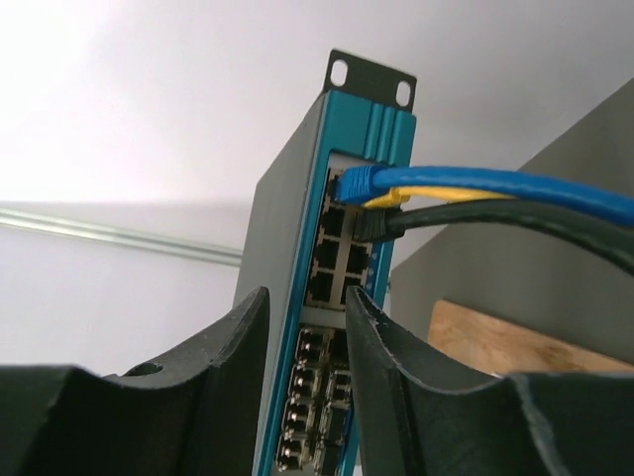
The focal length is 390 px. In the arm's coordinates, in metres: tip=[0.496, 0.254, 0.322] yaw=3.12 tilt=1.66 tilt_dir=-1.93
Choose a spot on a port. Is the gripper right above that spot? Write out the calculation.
Port: at (327, 453)
Spot straight below the gripper: right of the picture
Offset right in the picture ≈ -0.055 m
Offset up in the picture ≈ -0.027 m
Picture right, in the arm's axes = (cos(yaw), sin(yaw)) = (cos(3.12), sin(3.12)) = (-1.000, 0.022)
Picture up, in the arm's axes = (-sin(yaw), cos(yaw)) = (-0.022, -1.000)
Move = offset right · picture right + offset up · picture up = -0.055 · (-1.000, 0.022) + (-0.027) · (-0.022, -1.000) = (0.056, 0.026) m
Goal = tip + move = (0.496, 0.254) + (0.056, 0.026) = (0.552, 0.280) m
Distance to move = √(0.056² + 0.026²) = 0.062 m
Lined up (within 0.02 m)? 0.062 ≥ 0.02, so no
